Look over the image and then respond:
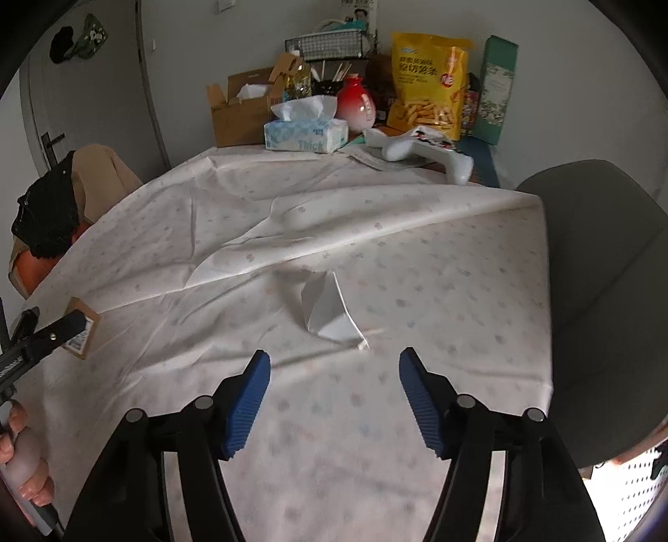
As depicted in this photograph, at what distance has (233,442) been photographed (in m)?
0.064

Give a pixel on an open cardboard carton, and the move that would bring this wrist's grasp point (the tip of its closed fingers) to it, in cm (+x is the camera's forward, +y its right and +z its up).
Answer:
(242, 113), offset (29.6, -19.4, 40.2)

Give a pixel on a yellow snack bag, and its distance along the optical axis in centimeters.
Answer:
(428, 84), 42.4 centimeters

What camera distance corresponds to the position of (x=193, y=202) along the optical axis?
32.0 centimetres

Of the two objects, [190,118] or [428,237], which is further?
[190,118]

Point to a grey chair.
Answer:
(601,271)

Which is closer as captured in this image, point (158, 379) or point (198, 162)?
point (158, 379)

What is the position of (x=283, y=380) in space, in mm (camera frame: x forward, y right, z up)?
(161, -34, -63)

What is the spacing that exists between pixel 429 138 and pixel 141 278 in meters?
0.465

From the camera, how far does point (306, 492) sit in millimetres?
112

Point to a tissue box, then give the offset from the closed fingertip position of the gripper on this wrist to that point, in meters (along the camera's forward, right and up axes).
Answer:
[307, 131], offset (0.248, -0.047, 0.298)

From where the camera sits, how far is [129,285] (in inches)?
7.86

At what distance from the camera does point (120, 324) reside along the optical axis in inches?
7.31

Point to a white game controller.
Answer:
[422,152]

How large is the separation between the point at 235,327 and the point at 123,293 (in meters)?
0.141

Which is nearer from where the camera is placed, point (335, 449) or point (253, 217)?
point (335, 449)

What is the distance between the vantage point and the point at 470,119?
51.9 cm

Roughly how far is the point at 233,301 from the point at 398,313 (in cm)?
13.5

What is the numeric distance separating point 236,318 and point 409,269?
154 mm

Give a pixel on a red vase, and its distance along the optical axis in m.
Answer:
(355, 104), 0.440 m

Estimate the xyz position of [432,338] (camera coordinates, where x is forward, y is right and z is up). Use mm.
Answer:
(179, 73, -39)

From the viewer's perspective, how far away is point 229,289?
0.697 feet

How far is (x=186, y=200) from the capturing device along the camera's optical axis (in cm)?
32.9
